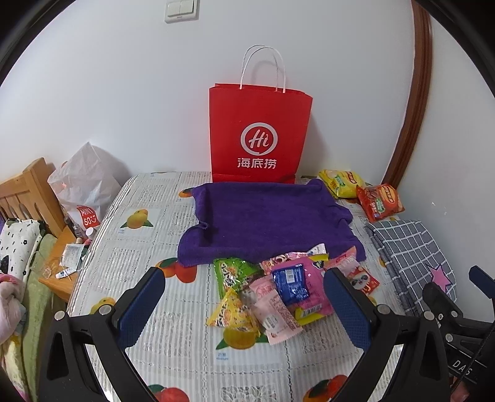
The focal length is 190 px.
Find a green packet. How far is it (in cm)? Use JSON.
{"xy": [234, 272], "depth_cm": 29.2}
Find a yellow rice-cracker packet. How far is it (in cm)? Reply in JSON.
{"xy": [341, 183], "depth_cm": 49.8}
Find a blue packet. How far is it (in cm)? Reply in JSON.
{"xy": [289, 280], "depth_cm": 28.0}
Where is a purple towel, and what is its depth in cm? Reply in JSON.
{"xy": [255, 222], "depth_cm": 42.5}
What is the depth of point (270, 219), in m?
0.434
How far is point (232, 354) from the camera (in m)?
0.223
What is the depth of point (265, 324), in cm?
24.6
